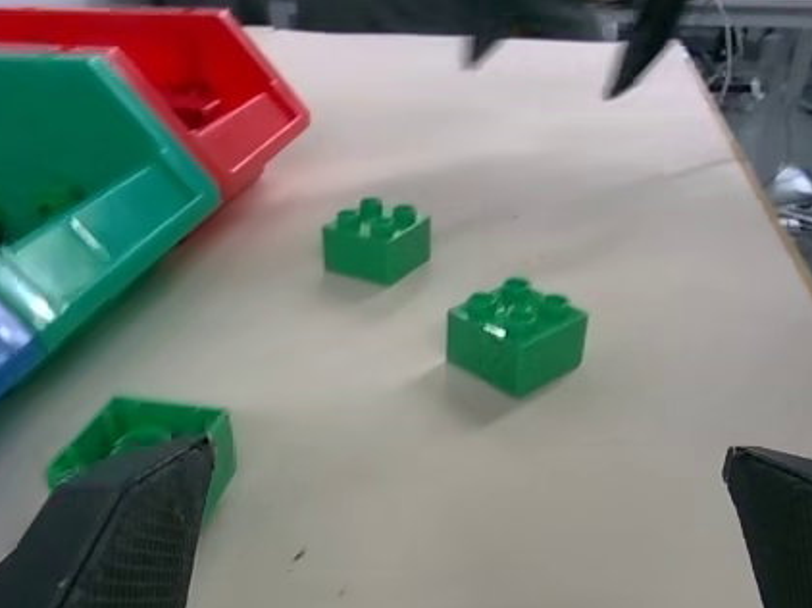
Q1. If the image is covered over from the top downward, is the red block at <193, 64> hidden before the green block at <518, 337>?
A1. yes

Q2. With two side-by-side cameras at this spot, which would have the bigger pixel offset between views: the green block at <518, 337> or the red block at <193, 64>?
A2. the green block

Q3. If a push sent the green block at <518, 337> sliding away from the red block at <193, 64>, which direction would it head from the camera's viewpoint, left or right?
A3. right

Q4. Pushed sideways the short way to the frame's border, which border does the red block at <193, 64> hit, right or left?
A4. left

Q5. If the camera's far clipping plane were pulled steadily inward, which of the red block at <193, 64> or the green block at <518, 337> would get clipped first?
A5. the red block

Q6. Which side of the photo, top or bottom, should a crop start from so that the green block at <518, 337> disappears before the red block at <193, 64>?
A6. bottom

